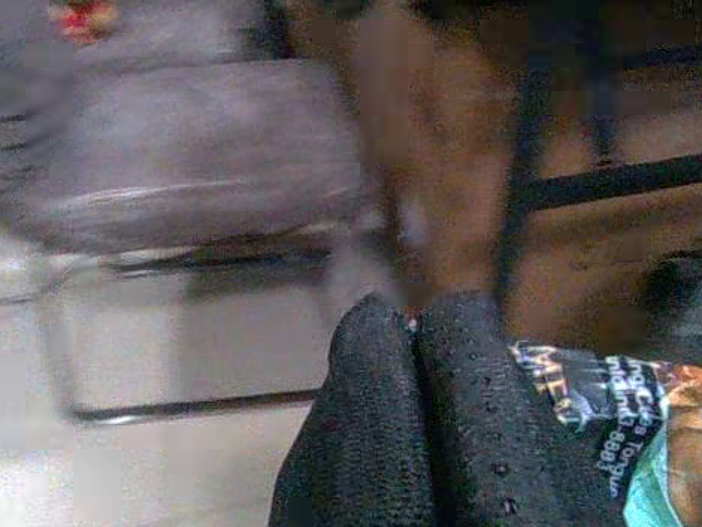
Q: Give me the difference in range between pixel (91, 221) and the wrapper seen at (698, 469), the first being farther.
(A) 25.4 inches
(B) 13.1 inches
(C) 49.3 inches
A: (A) 25.4 inches
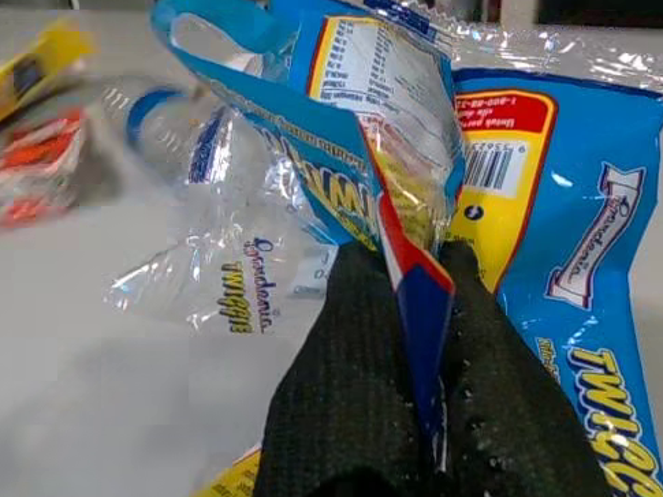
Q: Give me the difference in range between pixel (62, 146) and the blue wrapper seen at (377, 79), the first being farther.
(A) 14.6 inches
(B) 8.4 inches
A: (B) 8.4 inches
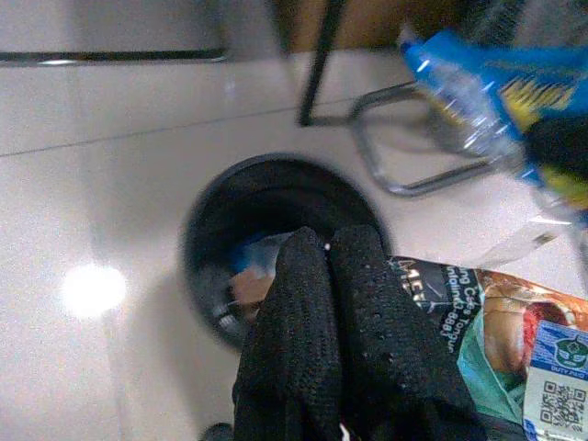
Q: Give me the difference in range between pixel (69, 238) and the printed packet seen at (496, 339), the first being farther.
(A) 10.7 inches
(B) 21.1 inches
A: (B) 21.1 inches
